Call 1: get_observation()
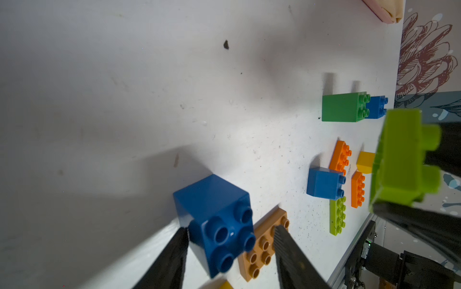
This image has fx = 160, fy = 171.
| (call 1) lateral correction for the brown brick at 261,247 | Right. |
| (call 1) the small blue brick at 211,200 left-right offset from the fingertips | Left 1.0 cm. |
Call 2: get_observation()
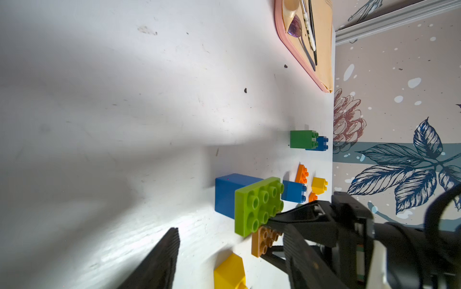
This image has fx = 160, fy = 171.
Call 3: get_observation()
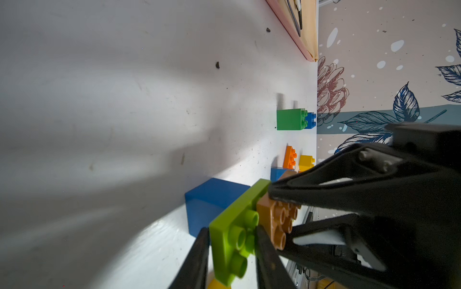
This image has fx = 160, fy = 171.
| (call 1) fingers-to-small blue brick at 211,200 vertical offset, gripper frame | Up 2.1 cm. |
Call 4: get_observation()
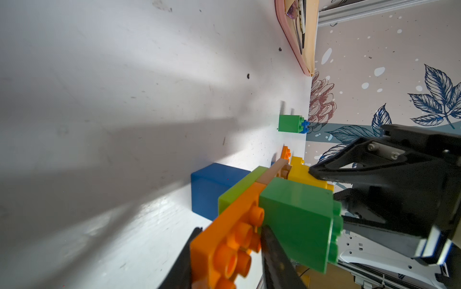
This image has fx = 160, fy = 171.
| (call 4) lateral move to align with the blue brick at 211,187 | Left 1.3 cm. |
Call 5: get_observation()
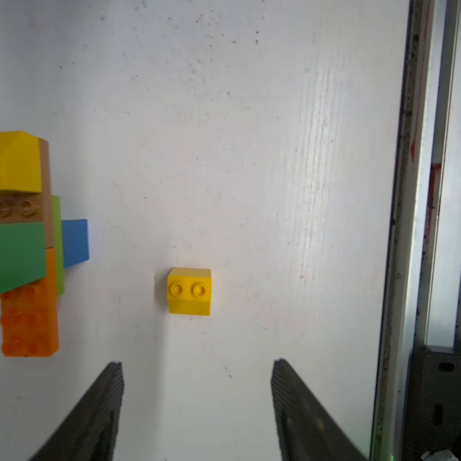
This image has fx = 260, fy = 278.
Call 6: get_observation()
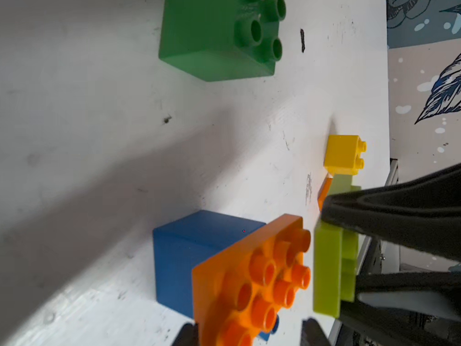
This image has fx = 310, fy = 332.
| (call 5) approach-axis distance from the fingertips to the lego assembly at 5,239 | 5.0 cm. |
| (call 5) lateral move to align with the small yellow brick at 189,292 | Left 0.3 cm. |
